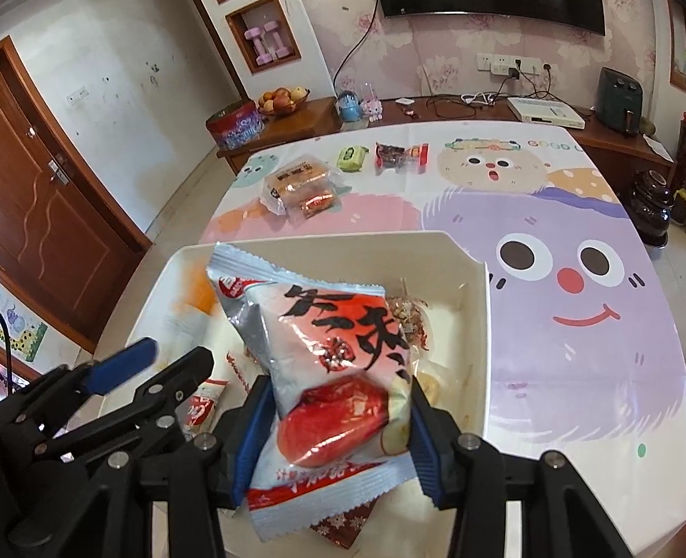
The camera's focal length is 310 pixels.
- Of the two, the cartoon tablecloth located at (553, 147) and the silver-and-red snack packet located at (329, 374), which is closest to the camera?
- The silver-and-red snack packet is closest.
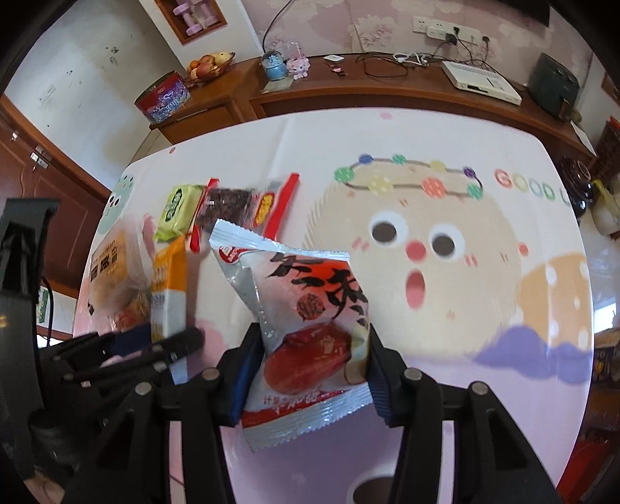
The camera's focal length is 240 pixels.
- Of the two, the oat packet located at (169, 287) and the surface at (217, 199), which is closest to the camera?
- The oat packet located at (169, 287) is closest.
